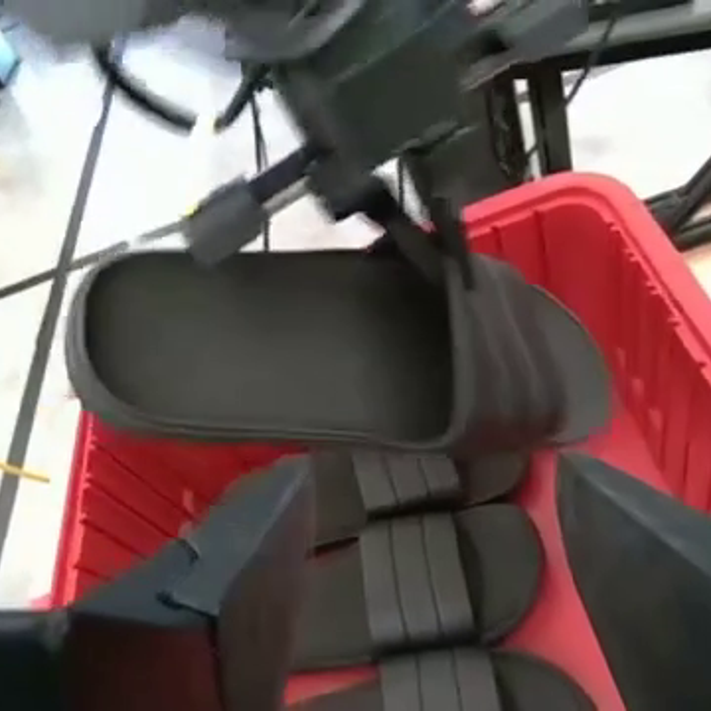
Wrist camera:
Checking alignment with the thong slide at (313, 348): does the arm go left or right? left
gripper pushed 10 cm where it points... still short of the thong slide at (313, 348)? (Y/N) Y.
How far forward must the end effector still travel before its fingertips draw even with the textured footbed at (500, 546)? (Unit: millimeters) 313
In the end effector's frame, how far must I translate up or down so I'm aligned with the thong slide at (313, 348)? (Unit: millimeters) 40 down
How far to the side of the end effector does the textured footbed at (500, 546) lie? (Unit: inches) 3.4 to the right
